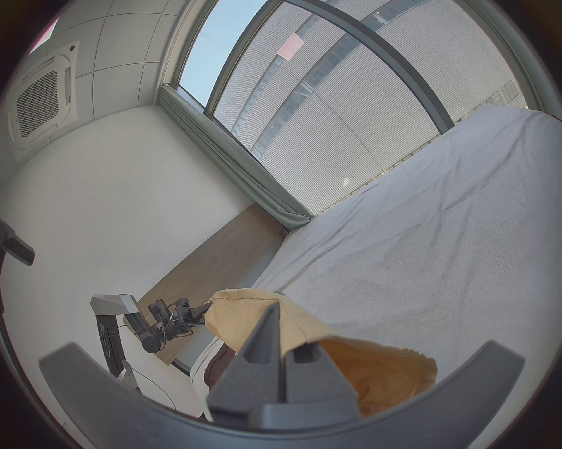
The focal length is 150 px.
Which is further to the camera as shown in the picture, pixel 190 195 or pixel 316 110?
pixel 190 195

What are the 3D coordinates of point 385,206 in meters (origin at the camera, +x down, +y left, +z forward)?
(-0.082, -0.467, 0.593)

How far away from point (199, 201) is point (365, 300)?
1.361 m

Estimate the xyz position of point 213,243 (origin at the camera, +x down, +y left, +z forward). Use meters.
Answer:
(0.147, 0.514, 1.097)

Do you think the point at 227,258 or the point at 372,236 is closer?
the point at 372,236

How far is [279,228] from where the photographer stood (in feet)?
5.035

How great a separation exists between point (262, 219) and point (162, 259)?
921 millimetres

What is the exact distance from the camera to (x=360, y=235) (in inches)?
22.92

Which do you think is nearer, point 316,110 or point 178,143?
point 316,110

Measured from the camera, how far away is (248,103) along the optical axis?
3.775ft

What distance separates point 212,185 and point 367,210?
133.9 centimetres

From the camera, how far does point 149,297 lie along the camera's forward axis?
2.269 ft

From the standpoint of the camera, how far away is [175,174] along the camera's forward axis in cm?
120.3

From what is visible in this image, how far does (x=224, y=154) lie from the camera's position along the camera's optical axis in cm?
134.5

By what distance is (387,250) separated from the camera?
40.2 centimetres

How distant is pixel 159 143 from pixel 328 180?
174.2 centimetres

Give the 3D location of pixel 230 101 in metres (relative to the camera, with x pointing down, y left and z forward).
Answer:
(-1.223, 0.496, 1.205)

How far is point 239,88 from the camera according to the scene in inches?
43.15

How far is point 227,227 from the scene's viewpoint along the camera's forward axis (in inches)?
48.51

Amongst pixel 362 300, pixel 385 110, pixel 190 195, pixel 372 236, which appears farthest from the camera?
pixel 190 195

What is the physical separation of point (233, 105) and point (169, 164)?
84.8 centimetres

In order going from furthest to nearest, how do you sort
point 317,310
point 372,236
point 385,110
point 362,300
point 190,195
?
point 190,195
point 385,110
point 372,236
point 317,310
point 362,300

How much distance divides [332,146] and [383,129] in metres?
0.404
